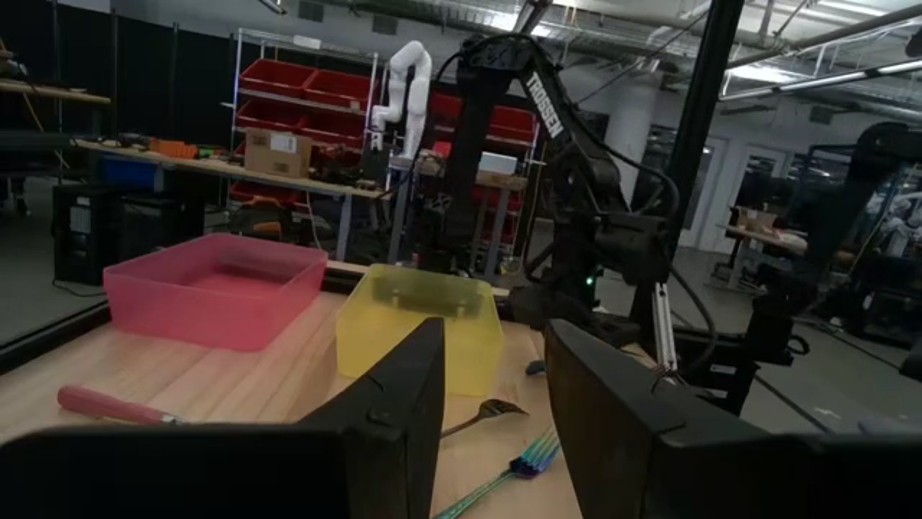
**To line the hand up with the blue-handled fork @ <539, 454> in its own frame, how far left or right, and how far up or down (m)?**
0.058 metres right, then 0.256 metres down.

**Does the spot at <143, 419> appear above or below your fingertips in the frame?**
Below.

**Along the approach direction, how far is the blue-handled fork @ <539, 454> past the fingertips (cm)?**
24.6 centimetres.

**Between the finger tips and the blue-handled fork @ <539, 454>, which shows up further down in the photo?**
The blue-handled fork @ <539, 454>.

